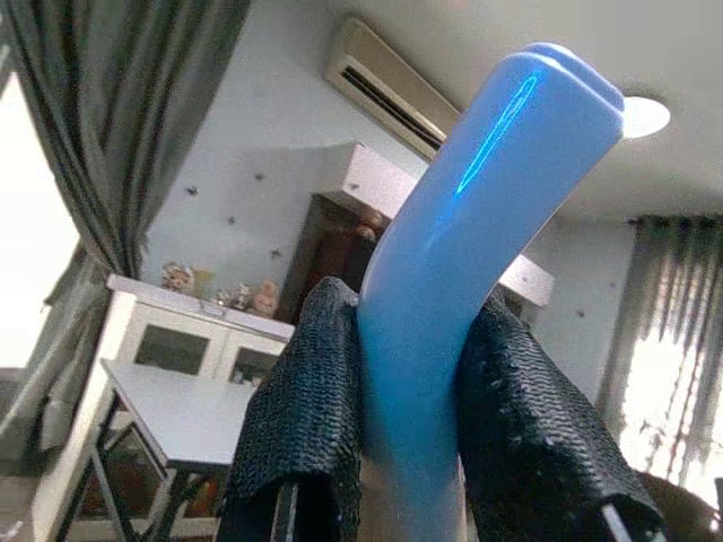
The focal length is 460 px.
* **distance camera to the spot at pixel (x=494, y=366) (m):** 0.070
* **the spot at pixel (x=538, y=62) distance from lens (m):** 0.072
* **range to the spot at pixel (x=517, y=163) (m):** 0.072
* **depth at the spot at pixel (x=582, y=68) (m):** 0.074
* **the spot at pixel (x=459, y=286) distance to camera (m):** 0.074
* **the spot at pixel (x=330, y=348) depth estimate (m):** 0.072
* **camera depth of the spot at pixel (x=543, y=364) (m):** 0.071
